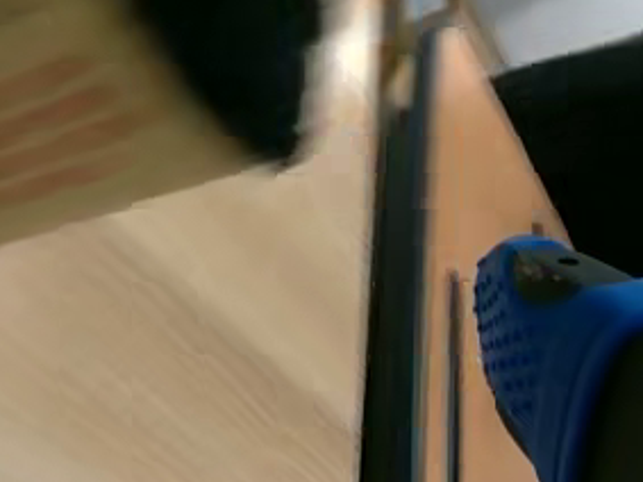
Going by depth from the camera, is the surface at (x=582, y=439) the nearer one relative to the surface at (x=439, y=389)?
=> yes
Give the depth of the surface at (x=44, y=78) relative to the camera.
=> I'd say 19.2 cm.
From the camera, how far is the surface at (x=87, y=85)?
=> Roughly 19.4 cm.
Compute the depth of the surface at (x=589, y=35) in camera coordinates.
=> Estimated at 245.6 cm.
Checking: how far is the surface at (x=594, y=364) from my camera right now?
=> Depth: 10.0 cm.
